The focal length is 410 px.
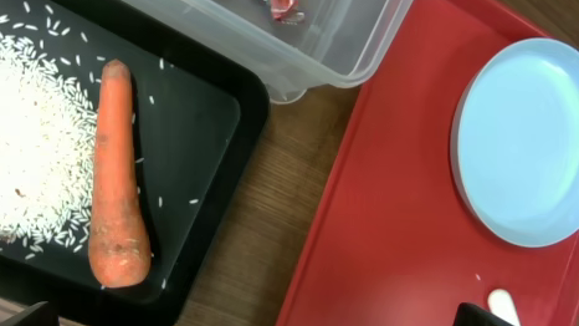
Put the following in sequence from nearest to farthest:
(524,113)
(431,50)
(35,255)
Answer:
1. (35,255)
2. (431,50)
3. (524,113)

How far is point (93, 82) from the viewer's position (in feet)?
0.866

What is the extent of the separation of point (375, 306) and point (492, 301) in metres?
0.120

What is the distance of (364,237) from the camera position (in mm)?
338

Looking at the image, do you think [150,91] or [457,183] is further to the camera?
[457,183]

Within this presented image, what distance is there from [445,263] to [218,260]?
8.08 inches

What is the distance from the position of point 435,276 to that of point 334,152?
0.147 m

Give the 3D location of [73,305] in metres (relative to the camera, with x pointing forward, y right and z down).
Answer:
(0.244, -0.138, 0.091)

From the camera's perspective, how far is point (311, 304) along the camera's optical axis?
0.322 meters

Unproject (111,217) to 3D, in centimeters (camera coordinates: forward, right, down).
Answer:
(24.0, -11.0, 3.3)

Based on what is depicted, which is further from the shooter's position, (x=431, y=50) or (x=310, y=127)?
(x=431, y=50)

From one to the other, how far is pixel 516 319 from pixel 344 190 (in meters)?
0.215

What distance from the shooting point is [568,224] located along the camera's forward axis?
15.69 inches

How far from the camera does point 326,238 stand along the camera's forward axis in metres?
0.326

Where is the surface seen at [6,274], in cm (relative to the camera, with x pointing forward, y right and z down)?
(23.6, -17.8, 7.0)

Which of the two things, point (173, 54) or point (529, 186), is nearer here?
point (173, 54)

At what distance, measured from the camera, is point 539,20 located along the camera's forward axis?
403mm

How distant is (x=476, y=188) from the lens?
37.4cm

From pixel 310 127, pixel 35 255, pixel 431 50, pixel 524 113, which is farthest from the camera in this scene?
pixel 524 113

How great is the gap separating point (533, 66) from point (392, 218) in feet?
0.656

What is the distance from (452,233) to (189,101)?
0.256 metres

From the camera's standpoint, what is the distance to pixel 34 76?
251 mm

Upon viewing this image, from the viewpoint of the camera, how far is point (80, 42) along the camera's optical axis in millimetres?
261
